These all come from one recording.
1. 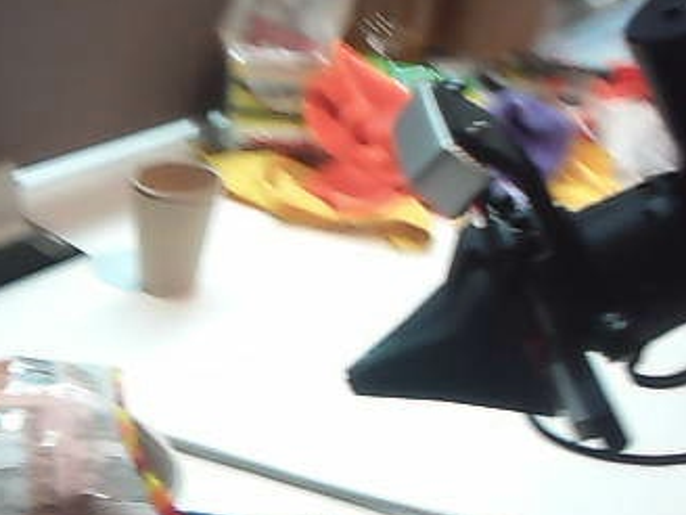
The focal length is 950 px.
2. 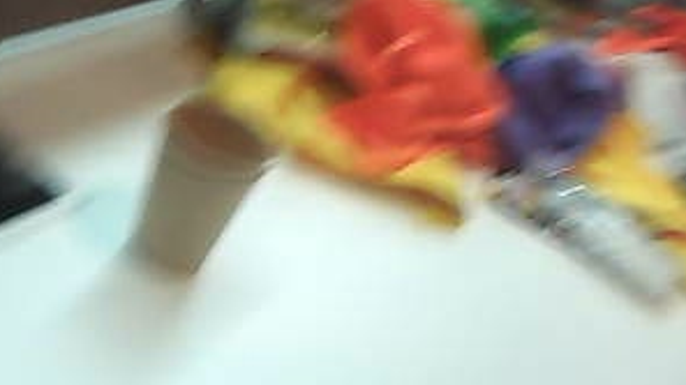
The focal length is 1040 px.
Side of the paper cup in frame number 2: left.
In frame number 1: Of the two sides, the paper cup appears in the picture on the left.
